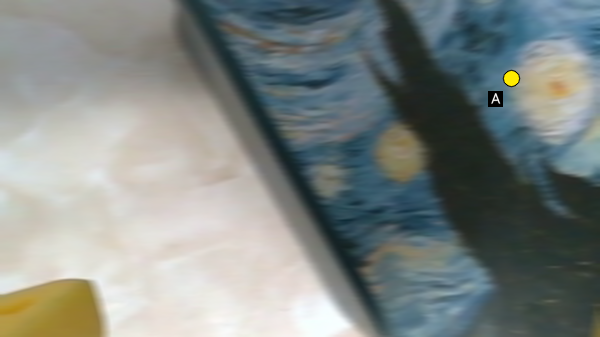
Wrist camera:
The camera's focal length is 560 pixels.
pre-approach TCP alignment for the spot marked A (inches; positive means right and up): 1.4, 1.0
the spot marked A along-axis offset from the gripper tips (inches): 1.7
